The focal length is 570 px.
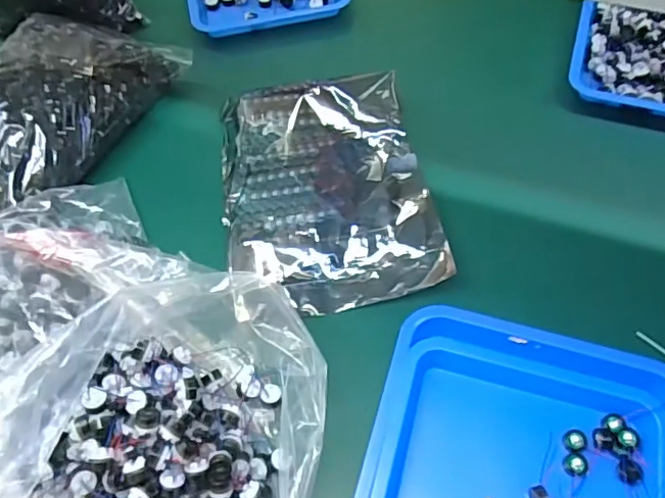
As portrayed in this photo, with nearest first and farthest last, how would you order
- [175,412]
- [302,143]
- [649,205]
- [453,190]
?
[175,412]
[302,143]
[649,205]
[453,190]

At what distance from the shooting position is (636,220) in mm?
876

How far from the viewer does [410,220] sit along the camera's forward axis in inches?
27.28

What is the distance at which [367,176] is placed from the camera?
0.722m

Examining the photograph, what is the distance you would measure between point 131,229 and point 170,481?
0.332m

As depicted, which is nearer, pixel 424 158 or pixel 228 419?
pixel 228 419

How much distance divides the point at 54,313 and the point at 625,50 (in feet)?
2.681

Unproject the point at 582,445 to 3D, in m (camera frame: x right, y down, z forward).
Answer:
(0.245, 0.192, 0.561)

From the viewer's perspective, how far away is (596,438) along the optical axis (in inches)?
22.21

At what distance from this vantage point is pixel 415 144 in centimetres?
99.3

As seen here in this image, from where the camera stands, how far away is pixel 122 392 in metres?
0.536

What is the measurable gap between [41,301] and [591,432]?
1.790ft

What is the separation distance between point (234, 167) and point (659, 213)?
625 millimetres

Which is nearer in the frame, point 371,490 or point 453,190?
point 371,490

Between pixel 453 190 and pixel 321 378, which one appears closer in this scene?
pixel 321 378

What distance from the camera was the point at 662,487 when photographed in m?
0.525

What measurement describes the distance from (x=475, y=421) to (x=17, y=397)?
0.420 m

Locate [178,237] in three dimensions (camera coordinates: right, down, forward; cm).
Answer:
(-24.2, -1.8, 90.4)

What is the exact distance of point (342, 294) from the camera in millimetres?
675

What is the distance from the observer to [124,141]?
2.719 ft

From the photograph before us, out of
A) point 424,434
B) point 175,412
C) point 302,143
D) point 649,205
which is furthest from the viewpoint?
point 649,205

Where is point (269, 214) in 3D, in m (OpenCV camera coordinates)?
(-0.080, -0.043, 0.725)

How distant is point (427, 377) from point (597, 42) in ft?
1.889
